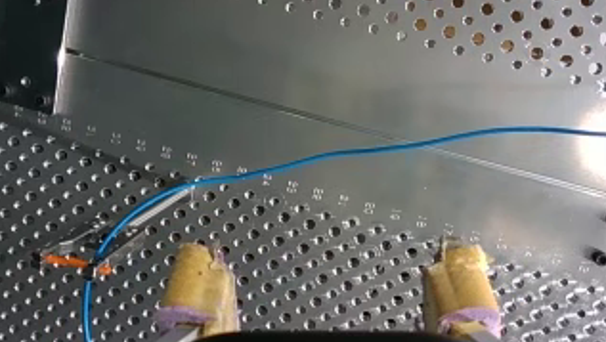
I'd like to know the distance between pixel x=574, y=241 and pixel x=322, y=113. [meters] Tell me briefly.
Around 0.203 metres, point to point.

What's the depth to pixel x=354, y=81? [meters] Tell me briefly.
Maybe 0.408 metres.

Checking: how far is pixel x=503, y=96 from my camera right now? [meters] Answer in a sentence.
Pixel x=503, y=96 sits about 0.393 metres away.

Depth of pixel x=557, y=302 from the viewer? [meters] Answer in a sentence.
It's 0.416 metres away.

How far is pixel x=559, y=335 to pixel x=503, y=96? [meters] Tell me briefly.
Somewhere around 0.183 metres.

